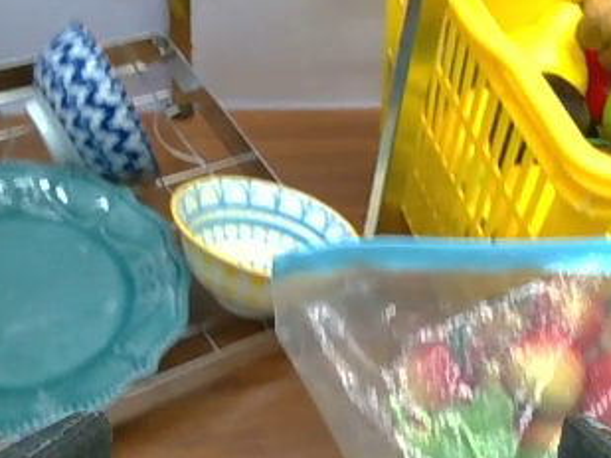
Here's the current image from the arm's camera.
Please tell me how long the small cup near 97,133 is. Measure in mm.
about 96 mm
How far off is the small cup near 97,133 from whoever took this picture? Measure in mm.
about 486 mm
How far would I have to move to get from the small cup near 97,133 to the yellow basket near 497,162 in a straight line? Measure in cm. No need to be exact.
about 25 cm
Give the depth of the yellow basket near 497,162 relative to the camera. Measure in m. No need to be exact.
about 0.42 m
